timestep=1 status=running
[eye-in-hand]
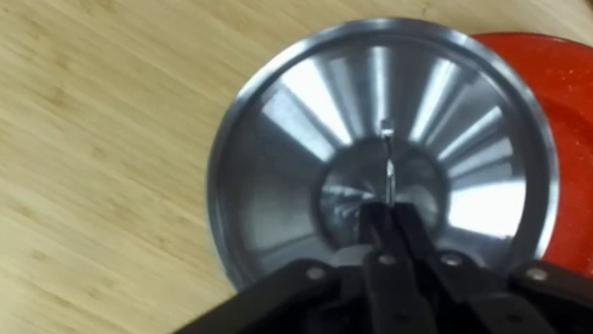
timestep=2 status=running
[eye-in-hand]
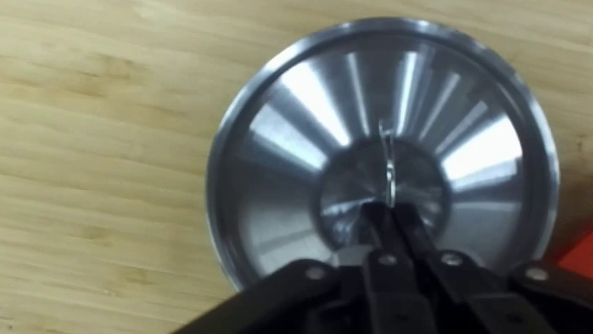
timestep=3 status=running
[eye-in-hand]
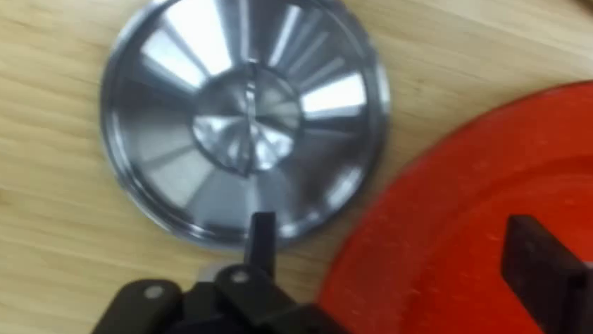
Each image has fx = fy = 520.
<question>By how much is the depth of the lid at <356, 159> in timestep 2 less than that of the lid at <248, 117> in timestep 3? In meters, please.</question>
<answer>0.04 m.</answer>
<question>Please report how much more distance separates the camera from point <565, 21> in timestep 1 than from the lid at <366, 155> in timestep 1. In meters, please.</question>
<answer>Roughly 0.11 m.</answer>
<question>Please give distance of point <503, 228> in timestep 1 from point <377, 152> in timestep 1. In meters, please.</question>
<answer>Roughly 0.05 m.</answer>
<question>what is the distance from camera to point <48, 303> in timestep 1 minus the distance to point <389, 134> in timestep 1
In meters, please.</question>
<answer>Roughly 0.23 m.</answer>
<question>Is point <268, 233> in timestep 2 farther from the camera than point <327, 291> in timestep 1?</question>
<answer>Yes.</answer>
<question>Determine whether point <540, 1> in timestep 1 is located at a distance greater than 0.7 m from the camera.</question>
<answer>No.</answer>
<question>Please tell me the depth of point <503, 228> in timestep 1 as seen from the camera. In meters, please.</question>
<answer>Roughly 0.18 m.</answer>
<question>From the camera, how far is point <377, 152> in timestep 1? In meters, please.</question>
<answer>Roughly 0.18 m.</answer>
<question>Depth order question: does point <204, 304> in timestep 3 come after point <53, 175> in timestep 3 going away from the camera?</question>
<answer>No.</answer>
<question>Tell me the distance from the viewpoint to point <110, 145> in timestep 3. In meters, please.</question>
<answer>Roughly 0.22 m.</answer>
